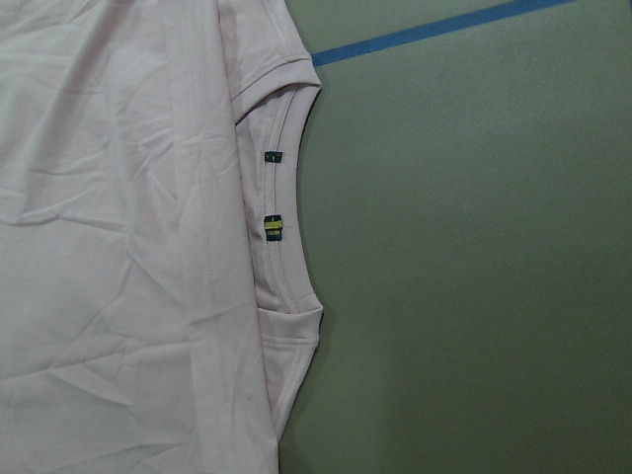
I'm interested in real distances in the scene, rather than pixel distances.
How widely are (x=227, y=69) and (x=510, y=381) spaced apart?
0.28m

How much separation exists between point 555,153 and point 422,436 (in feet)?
0.61

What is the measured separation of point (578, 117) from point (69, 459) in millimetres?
411

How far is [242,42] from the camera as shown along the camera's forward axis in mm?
334

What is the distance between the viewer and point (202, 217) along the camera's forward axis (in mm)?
320

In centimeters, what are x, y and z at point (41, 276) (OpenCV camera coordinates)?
(-21.5, 3.2, 35.7)

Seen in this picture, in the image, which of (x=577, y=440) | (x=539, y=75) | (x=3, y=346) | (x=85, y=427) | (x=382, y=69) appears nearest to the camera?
(x=577, y=440)

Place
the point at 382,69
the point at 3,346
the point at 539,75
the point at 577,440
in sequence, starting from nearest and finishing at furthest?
the point at 577,440 → the point at 539,75 → the point at 382,69 → the point at 3,346

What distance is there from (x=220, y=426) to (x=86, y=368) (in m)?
0.12

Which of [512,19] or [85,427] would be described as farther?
[85,427]

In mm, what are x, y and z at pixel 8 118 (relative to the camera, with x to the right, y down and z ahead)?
(-263, -99, 388)

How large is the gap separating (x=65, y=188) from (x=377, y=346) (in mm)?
271

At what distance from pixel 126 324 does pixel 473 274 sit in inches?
9.60

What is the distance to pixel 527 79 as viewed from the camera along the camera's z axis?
0.28 metres

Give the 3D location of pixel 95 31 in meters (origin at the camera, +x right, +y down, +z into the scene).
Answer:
(-0.183, -0.169, 0.376)

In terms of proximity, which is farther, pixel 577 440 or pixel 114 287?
pixel 114 287

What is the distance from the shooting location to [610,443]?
24.5cm

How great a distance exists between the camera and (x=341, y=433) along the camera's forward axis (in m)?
0.28

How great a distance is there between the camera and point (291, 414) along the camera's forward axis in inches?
11.53

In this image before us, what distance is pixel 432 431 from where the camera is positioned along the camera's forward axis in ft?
0.88

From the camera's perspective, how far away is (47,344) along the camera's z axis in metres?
0.35

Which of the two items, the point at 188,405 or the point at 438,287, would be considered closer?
the point at 438,287

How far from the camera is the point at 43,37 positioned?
391 mm
